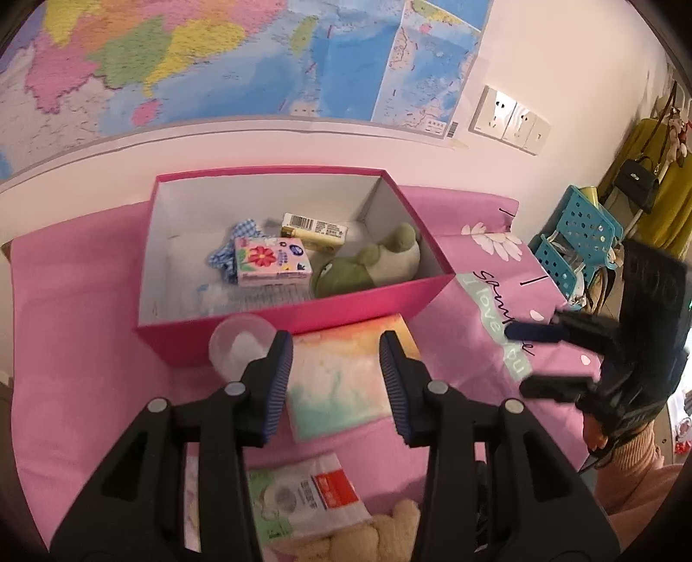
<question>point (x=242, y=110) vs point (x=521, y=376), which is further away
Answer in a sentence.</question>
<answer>Point (x=521, y=376) sits farther back.</answer>
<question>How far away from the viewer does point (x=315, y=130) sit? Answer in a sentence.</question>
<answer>That's 289 mm.</answer>
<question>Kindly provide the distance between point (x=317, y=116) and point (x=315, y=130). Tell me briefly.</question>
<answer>20 mm or so.</answer>
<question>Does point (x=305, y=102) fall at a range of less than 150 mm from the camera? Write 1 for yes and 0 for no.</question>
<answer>0</answer>
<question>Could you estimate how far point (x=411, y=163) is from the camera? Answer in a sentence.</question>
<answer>Its depth is about 373 mm.</answer>
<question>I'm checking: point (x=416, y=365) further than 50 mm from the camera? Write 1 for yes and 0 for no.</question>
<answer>1</answer>
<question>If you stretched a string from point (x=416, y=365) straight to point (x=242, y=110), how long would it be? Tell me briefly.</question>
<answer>About 289 mm apart.</answer>
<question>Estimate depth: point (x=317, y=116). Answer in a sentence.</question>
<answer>The depth is 273 mm.</answer>
